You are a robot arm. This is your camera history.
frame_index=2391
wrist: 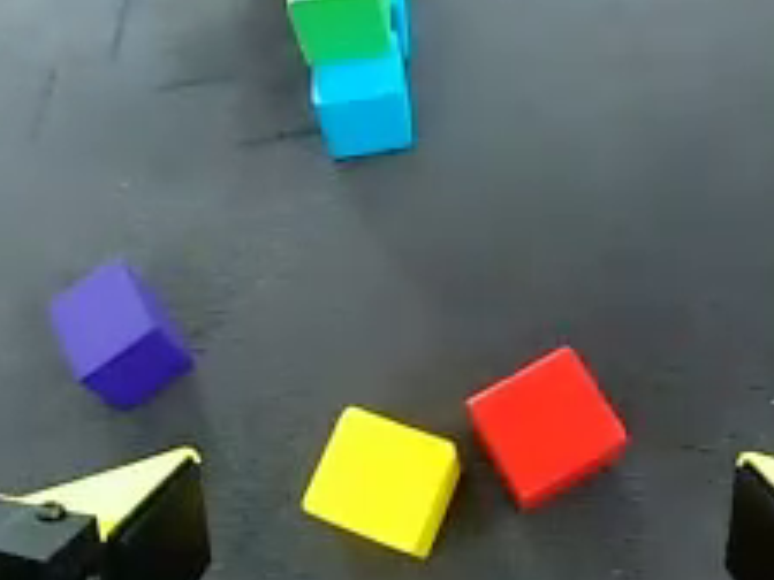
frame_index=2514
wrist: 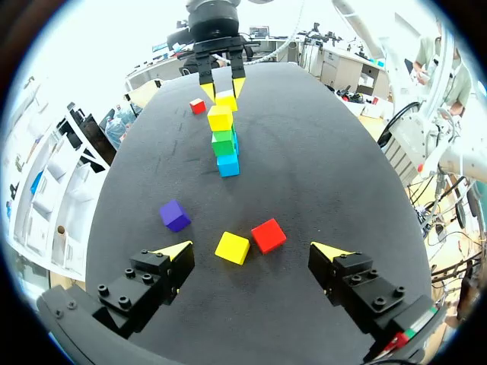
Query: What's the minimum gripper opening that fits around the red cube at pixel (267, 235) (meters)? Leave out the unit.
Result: 0.034
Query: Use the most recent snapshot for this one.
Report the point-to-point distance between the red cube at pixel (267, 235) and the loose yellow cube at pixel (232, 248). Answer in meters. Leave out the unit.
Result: 0.043
